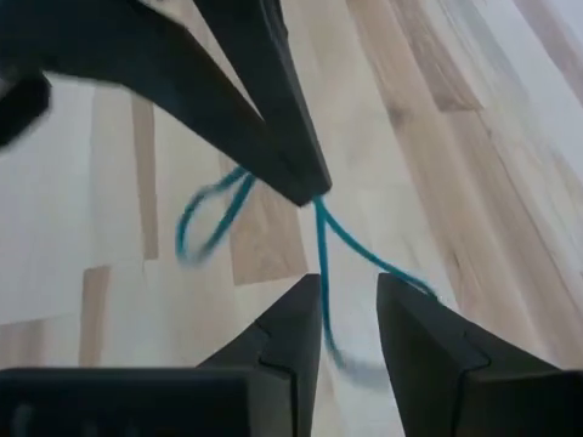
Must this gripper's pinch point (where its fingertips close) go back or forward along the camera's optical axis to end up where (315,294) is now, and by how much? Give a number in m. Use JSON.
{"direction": "back", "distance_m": 0.018}

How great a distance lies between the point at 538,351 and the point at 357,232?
13.2 cm

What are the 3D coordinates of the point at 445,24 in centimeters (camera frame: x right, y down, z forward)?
(14.6, -18.4, 36.6)

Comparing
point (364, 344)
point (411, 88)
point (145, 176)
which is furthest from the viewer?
point (411, 88)

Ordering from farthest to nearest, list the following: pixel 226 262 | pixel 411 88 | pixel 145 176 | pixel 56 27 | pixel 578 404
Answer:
pixel 411 88 → pixel 145 176 → pixel 226 262 → pixel 56 27 → pixel 578 404

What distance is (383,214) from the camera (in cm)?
26.9

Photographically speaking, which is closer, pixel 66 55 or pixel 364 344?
pixel 66 55

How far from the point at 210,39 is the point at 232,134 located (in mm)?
286

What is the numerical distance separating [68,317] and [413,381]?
217 mm

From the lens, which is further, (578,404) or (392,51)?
(392,51)

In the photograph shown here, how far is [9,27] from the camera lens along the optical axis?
0.085m

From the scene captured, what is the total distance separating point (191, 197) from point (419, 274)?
159mm

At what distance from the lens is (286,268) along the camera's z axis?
0.816 feet

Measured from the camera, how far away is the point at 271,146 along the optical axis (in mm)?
99

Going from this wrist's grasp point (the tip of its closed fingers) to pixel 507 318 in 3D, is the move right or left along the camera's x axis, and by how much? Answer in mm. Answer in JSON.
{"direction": "right", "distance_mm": 119}

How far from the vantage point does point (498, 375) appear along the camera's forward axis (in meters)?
0.053

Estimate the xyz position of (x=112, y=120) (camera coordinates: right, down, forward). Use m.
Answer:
(-0.131, -0.072, 0.296)

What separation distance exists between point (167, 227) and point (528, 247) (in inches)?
9.62

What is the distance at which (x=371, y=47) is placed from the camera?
346 millimetres

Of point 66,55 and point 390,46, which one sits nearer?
point 66,55

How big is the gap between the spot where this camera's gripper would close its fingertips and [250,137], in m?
0.048

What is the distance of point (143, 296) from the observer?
0.237 m

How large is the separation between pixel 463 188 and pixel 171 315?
0.709 feet

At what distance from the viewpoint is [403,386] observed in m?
0.083

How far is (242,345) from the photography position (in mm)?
66

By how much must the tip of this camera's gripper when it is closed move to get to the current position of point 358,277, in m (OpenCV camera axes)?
(0.026, 0.018, 0.140)

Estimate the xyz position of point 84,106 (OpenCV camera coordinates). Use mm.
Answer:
(-154, -84, 301)
